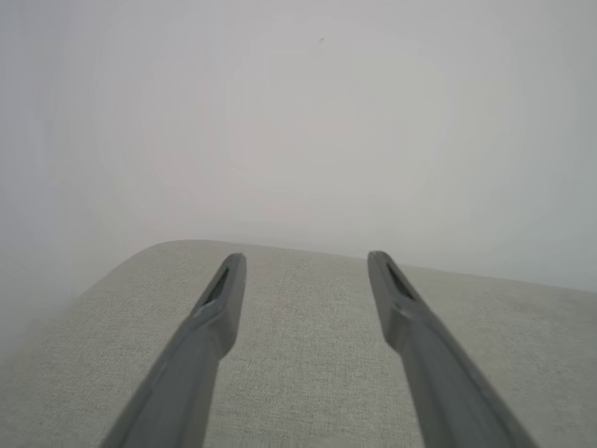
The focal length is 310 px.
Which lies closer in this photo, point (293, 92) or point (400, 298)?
point (400, 298)

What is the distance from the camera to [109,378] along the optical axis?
10.77 inches

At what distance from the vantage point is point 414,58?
520mm

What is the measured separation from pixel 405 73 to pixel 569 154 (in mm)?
365

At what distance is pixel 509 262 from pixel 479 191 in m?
0.189

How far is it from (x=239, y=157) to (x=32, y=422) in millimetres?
494

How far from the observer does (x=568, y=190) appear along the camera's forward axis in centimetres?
59.3

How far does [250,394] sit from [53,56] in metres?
0.708

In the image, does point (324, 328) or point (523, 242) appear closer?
point (324, 328)

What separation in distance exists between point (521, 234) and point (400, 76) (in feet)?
1.392

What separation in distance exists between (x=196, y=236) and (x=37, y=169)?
1.247 feet

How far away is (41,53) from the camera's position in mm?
572

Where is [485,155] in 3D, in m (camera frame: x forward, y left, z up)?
(0.580, -0.366, 0.134)

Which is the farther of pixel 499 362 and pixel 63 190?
pixel 63 190

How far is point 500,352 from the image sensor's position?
31.8cm

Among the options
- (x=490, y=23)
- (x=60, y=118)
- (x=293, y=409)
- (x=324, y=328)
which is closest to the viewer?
(x=293, y=409)

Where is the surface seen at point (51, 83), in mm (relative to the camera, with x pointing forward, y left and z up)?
(596, 493, 281)

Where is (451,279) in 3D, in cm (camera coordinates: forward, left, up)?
(46.4, -23.3, -8.5)

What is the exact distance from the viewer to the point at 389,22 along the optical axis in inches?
19.52

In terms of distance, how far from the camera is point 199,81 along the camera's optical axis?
0.567 metres

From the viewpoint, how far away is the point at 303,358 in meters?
0.300

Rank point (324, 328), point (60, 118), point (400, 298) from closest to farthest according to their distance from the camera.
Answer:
point (400, 298) < point (324, 328) < point (60, 118)

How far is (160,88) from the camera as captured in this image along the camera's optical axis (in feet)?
1.901
